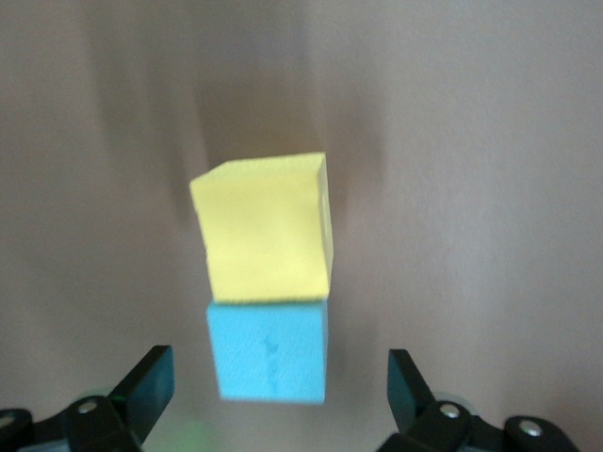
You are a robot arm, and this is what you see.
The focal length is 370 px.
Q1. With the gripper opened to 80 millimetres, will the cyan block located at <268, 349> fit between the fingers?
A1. Yes

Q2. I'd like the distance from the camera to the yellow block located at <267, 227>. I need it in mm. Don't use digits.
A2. One hundred sixty-three millimetres

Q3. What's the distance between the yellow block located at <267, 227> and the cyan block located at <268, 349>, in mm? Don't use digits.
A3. Sixty-six millimetres

